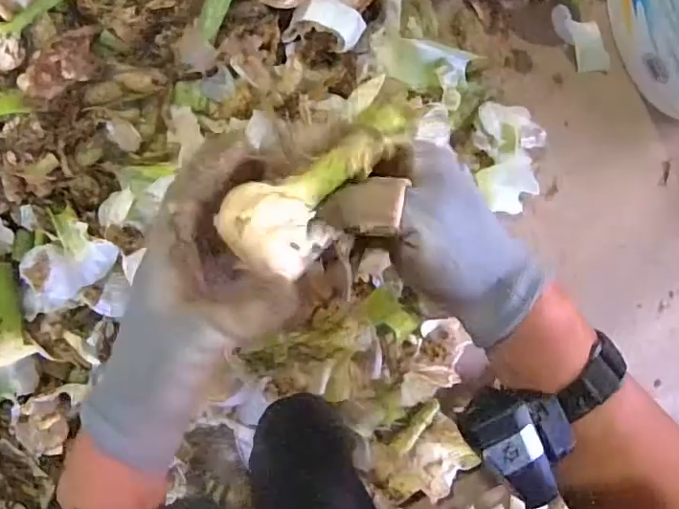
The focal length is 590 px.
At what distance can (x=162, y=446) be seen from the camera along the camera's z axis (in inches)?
10.78

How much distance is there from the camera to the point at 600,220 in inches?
20.91

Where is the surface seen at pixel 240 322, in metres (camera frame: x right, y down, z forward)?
(-0.042, 0.029, 0.248)

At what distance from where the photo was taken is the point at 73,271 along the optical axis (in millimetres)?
407

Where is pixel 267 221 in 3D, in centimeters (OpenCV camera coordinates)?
(-3.3, -1.5, 26.6)

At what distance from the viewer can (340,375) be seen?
0.434 m

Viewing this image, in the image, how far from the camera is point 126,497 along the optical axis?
270mm

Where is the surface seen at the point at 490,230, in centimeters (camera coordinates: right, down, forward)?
(7.3, -1.1, 27.8)

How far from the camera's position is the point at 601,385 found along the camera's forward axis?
0.921ft

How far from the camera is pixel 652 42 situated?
1.423 ft

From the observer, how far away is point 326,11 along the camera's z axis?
15.09 inches

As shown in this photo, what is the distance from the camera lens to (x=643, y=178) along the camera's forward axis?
0.529 meters
